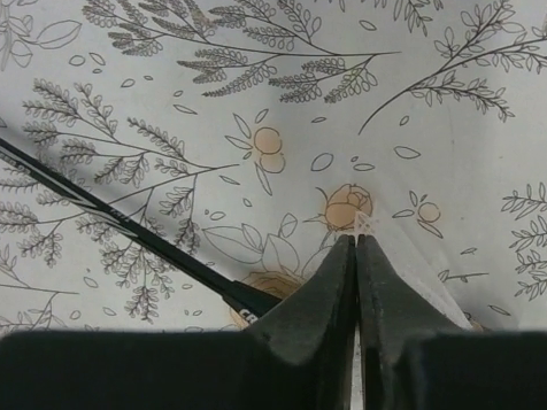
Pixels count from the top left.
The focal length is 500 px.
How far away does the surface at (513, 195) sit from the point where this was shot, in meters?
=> The depth is 0.161 m.
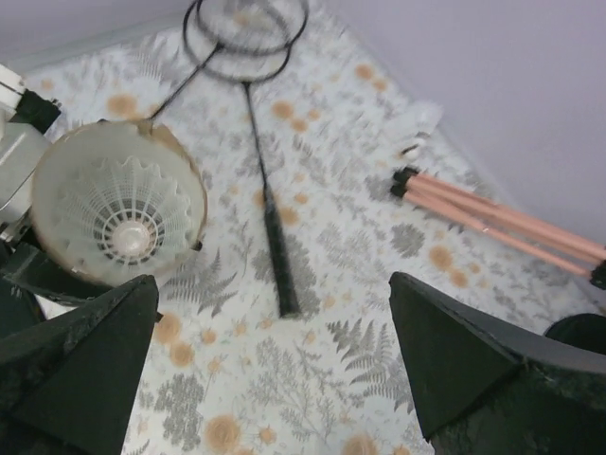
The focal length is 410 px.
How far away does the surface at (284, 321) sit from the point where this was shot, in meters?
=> The depth is 0.554 m.
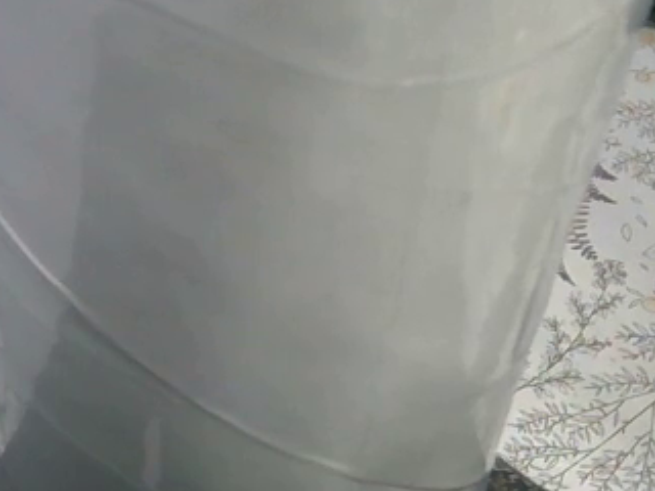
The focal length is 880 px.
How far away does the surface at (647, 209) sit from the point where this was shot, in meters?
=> The depth is 0.512 m.
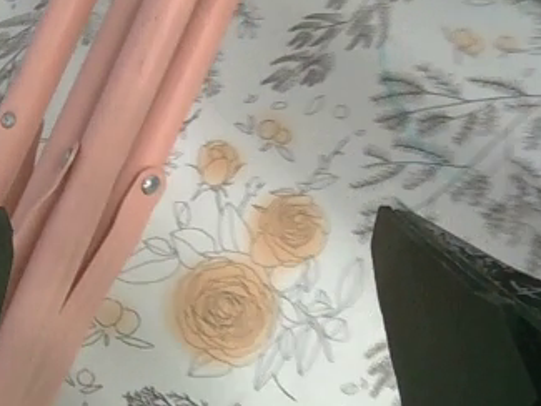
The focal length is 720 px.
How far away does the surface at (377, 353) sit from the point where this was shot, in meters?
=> The depth is 0.281 m.
